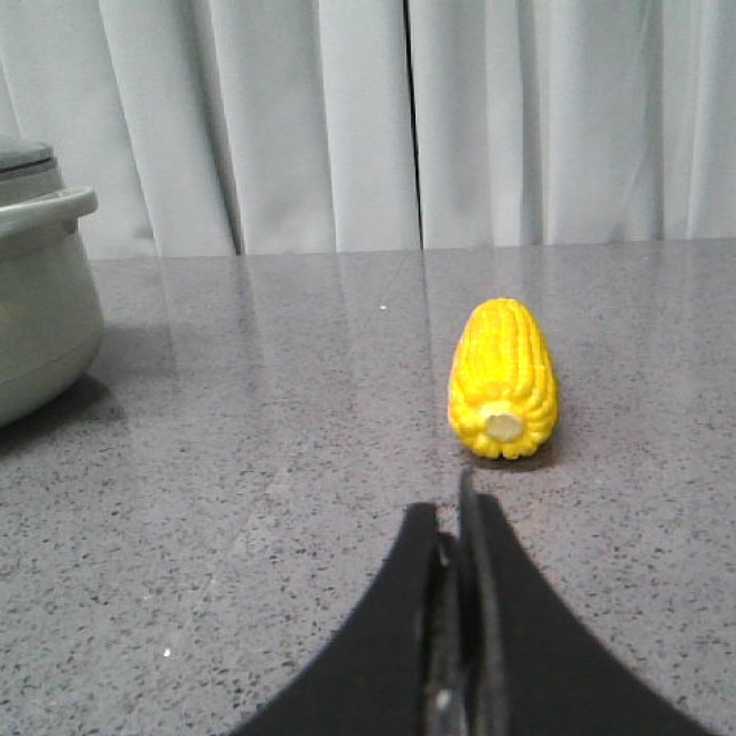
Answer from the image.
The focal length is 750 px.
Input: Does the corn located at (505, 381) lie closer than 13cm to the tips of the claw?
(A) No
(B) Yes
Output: A
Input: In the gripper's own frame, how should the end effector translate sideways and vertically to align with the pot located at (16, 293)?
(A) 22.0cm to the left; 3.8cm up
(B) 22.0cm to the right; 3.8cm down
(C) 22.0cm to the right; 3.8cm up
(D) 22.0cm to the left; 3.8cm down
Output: D
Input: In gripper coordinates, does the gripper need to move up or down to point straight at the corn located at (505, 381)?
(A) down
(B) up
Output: A
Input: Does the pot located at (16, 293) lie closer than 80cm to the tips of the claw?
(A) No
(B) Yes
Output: B
